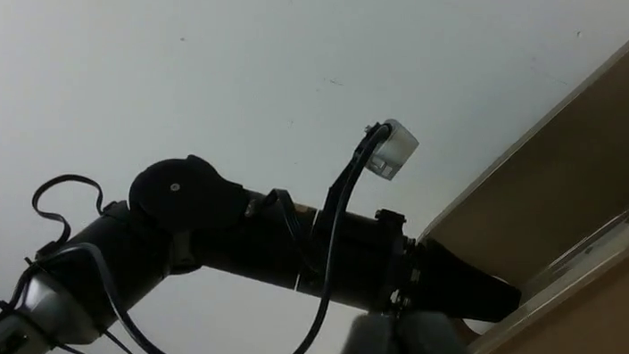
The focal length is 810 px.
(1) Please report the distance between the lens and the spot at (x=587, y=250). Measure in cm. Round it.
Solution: 61 centimeters
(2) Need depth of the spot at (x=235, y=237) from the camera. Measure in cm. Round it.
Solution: 51 centimeters
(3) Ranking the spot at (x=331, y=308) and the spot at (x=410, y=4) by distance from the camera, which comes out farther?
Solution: the spot at (x=331, y=308)
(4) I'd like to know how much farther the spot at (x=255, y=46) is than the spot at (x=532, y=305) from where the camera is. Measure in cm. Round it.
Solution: 27 centimeters
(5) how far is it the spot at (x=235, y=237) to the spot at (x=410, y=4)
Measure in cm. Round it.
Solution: 24 centimeters
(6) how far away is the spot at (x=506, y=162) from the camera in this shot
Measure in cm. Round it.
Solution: 62 centimeters
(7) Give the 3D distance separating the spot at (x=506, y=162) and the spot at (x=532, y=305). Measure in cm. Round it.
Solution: 22 centimeters
